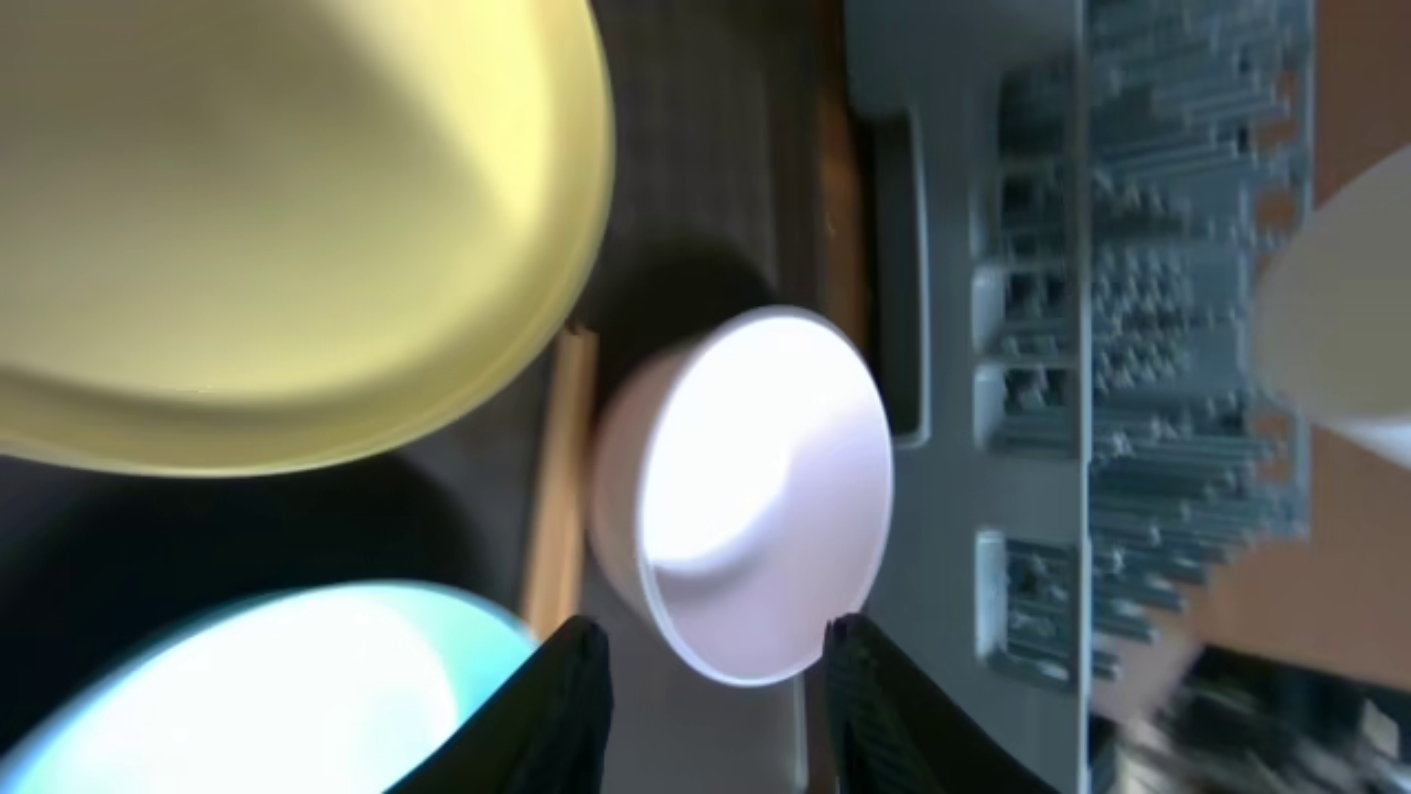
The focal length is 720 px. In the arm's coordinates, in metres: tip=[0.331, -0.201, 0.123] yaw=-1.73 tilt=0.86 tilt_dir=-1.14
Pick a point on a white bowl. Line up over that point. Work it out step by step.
White bowl: pixel (741, 464)
Where the gripper would land: (362, 511)
Error right in the picture: about 0.138 m
Error up in the picture: about 0.004 m
Picture right, in the arm's axes = (cos(yaw), sin(yaw)) = (cos(-1.73), sin(-1.73)) = (-0.159, -0.987)
Picture up, in the arm's axes = (-sin(yaw), cos(yaw)) = (0.987, -0.159)
Move = error right * picture right + error up * picture up = 0.138 * (-0.159, -0.987) + 0.004 * (0.987, -0.159) = (-0.018, -0.137) m
New position = tip + move = (0.331, -0.201) + (-0.018, -0.137) = (0.313, -0.338) m
Distance to move = sqrt((-0.018)^2 + (-0.137)^2) = 0.138 m
Lined up already (within 0.02 m)? 0.138 >= 0.02, so no
